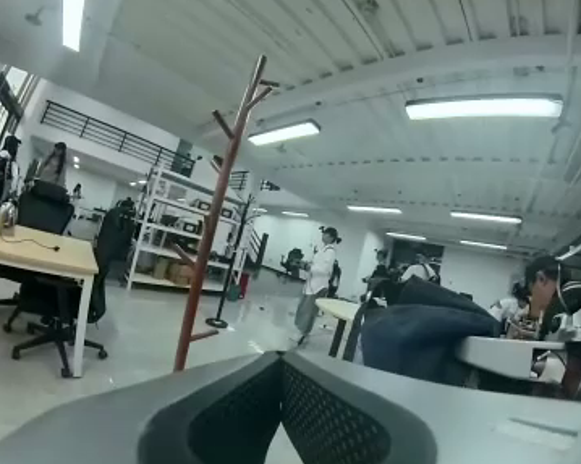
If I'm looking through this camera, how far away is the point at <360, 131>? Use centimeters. 294.4 cm or so.
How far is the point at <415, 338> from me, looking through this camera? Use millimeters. About 200 mm from the camera.
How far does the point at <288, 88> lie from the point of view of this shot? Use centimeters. Its depth is about 245.0 cm.
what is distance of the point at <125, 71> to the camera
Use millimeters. I'd say 2436 mm.
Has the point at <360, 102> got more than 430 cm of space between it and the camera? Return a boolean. False
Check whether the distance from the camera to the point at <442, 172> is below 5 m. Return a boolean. True
